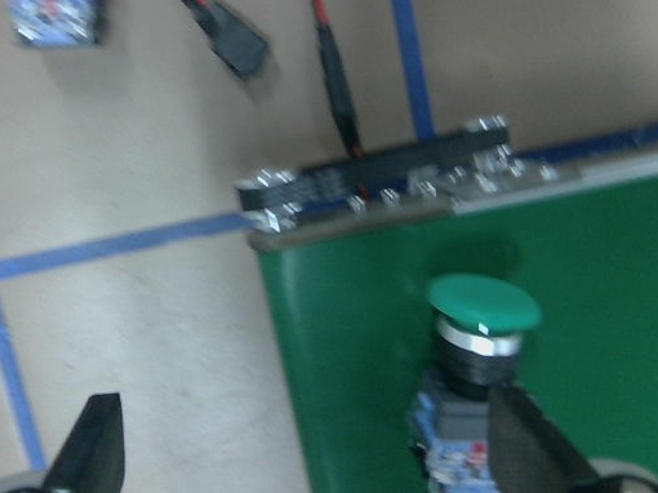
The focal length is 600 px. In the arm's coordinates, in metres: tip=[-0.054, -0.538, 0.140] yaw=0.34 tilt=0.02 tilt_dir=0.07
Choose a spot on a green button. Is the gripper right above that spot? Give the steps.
Green button: pixel (489, 306)
Going straight down, the gripper lands at: (282, 309)
Gap right in the image ≈ 0.078 m
Gap up in the image ≈ 0.004 m
Image right, in the arm's axes = (cos(yaw), sin(yaw)) = (cos(0.34), sin(0.34)) = (0.943, 0.333)
Image up, in the arm's axes = (-sin(yaw), cos(yaw)) = (-0.333, 0.943)
Move = gap right × image right + gap up × image up = 0.078 × (0.943, 0.333) + 0.004 × (-0.333, 0.943) = (0.072, 0.030) m
Goal = tip + move = (-0.054, -0.538) + (0.072, 0.030) = (0.018, -0.508) m
Length of the move = √(0.072² + 0.030²) = 0.078 m
Lined up (within 0.02 m)? 0.078 ≥ 0.02, so no
